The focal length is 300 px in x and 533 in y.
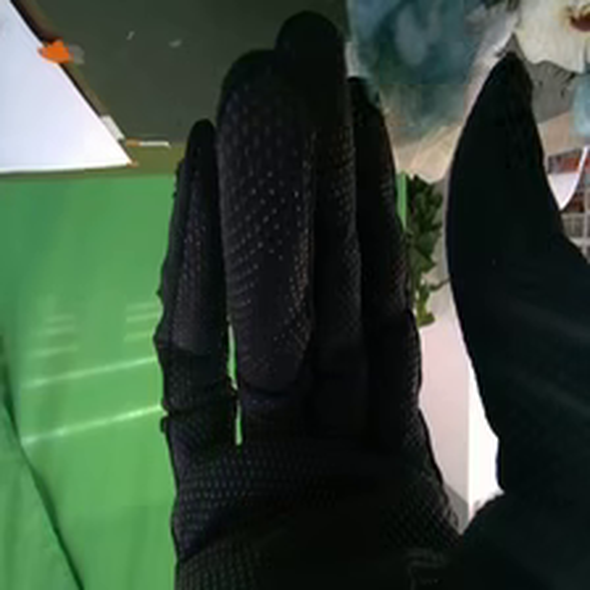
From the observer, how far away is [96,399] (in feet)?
3.619

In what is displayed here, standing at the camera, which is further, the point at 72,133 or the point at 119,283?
the point at 119,283

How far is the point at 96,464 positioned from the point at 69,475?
0.283 ft

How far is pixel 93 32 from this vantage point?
0.127 m

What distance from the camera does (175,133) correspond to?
0.820ft

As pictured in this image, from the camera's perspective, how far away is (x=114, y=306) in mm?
1107

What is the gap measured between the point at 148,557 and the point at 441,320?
2543 millimetres

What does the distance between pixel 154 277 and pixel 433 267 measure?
8.151 feet

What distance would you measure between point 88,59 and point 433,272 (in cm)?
301.0

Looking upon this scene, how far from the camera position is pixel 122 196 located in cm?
110.2

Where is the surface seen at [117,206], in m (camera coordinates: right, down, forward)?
(-0.671, -0.181, 1.097)

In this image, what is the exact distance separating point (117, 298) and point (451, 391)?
102.74 inches

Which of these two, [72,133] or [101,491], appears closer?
[72,133]

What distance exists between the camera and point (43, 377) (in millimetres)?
1045

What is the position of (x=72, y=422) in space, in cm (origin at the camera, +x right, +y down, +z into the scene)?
(-82.8, 26.8, 108.2)

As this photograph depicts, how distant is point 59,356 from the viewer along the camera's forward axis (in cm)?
105.6

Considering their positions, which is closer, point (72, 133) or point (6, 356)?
point (72, 133)

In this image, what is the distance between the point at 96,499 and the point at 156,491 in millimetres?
212

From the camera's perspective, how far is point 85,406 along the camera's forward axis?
1092 mm

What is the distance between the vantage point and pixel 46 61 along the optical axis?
14.0 centimetres

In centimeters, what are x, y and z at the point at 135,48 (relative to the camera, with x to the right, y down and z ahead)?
(-7.7, -6.5, 14.0)
